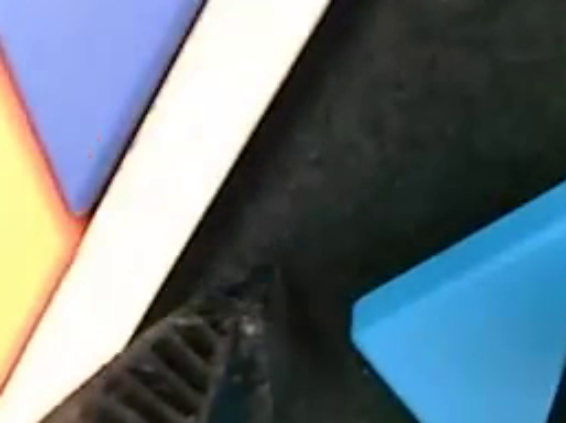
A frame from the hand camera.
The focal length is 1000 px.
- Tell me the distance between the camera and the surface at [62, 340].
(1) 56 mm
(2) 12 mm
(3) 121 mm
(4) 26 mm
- 3
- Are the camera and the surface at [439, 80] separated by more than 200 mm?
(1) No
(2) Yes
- 1
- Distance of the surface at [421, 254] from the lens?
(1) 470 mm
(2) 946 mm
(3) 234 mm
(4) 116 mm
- 4
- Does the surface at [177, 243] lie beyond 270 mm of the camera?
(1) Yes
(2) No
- 2
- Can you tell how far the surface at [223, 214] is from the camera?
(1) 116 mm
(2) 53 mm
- 1
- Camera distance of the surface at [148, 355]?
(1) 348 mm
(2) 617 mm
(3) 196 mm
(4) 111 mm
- 4
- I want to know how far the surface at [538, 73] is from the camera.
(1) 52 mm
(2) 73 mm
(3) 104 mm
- 3
